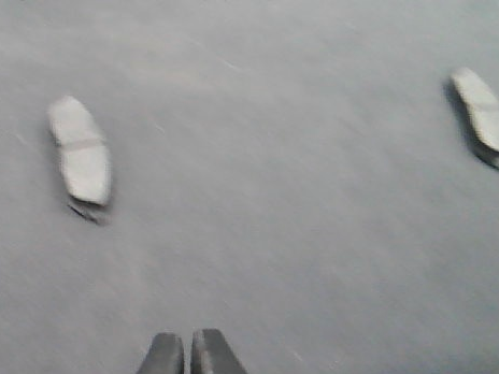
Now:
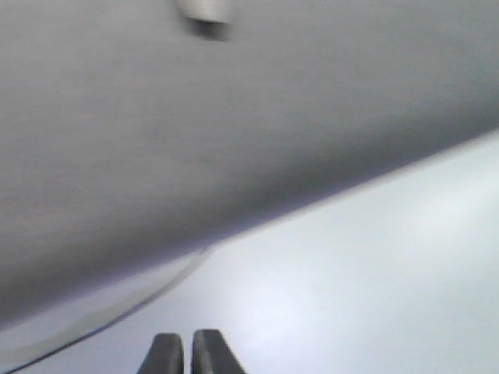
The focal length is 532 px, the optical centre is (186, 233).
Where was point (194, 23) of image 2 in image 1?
[481, 145]
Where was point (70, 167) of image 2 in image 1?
[358, 299]
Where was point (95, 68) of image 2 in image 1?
[379, 184]
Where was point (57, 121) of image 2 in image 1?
[342, 242]
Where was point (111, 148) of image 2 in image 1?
[399, 284]
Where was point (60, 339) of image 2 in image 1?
out of view
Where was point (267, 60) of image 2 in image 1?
out of view
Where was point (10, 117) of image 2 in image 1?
[295, 229]
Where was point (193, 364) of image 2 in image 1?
on the gripper
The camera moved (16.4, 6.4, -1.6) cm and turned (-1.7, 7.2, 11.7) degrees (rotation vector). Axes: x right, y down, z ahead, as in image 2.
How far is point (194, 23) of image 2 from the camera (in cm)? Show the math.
Same point in image 1: (481, 145)
Lens distortion: small
With the camera's turn undone = (481, 145) rotated by (1.7, -7.2, -11.7) degrees = (377, 86)
Shift in x = 377 - 194 = 183 px
Pixels from centre = 377 - 186 = 191 px
Depth = (focal length × move right - pixels from centre × move ahead) / shift = (532 × 16.4 - 191 × (-1.6)) / 183 = (8724.8 - (-305.6)) / 183 = 9030.4 / 183 = 49.3 cm
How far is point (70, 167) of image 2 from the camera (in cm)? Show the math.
Same point in image 1: (358, 299)
Lens distortion: small
With the camera's turn undone = (358, 299) rotated by (1.7, -7.2, -11.7) degrees = (295, 253)
Shift in x = 295 - 70 = 225 px
Pixels from centre = 295 - 186 = 109 px
Depth = (focal length × move right - pixels from centre × move ahead) / shift = (532 × 16.4 - 109 × (-1.6)) / 225 = (8724.8 - (-174.4)) / 225 = 8899.2 / 225 = 39.6 cm
